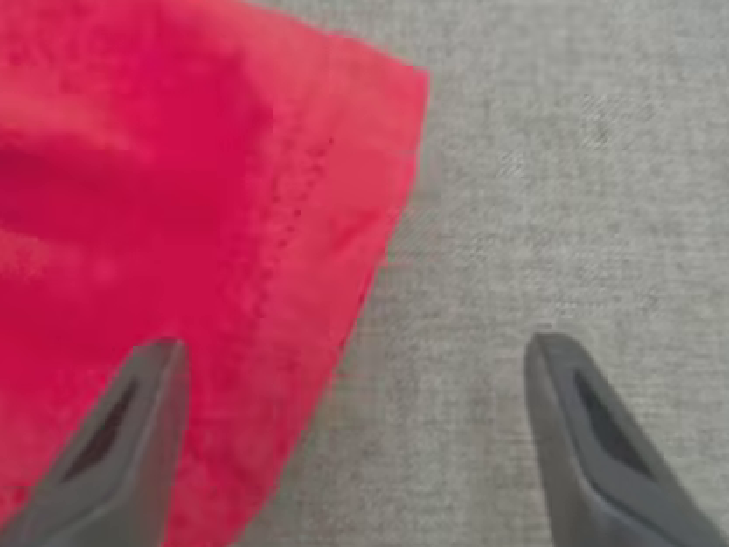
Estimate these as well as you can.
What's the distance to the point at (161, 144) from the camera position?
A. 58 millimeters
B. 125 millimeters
B. 125 millimeters
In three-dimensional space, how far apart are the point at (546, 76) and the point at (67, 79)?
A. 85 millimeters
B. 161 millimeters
A. 85 millimeters
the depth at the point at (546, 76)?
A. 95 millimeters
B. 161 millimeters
B. 161 millimeters
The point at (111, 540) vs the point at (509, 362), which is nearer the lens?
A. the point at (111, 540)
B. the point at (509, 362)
A. the point at (111, 540)
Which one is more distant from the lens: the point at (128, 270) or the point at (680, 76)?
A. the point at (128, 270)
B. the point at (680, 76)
B. the point at (680, 76)
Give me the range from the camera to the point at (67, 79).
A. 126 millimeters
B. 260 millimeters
A. 126 millimeters
